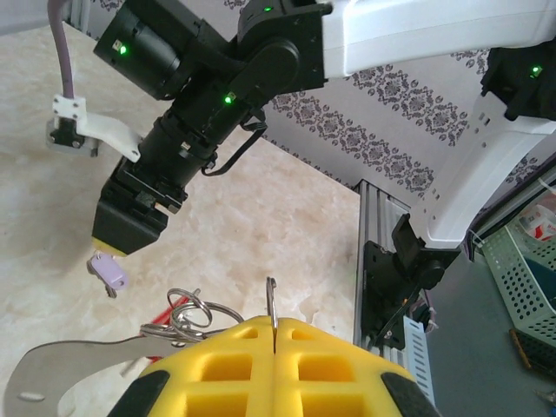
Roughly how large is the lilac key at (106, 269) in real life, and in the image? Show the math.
Actual size ≈ 4.8 cm
Edges: (93, 256), (123, 286)
Size in pixels = √((123 − 93)² + (286 − 256)²) = 42 px
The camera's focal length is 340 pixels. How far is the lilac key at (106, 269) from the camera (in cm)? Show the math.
Depth = focal length × actual size / size in pixels = 340 × 4.8 / 42 = 38.9 cm
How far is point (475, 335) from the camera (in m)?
0.594
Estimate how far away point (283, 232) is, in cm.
55.2
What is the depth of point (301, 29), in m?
0.235
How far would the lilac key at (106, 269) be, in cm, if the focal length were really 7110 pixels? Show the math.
Depth = focal length × actual size / size in pixels = 7110 × 4.8 / 42 = 812.6 cm
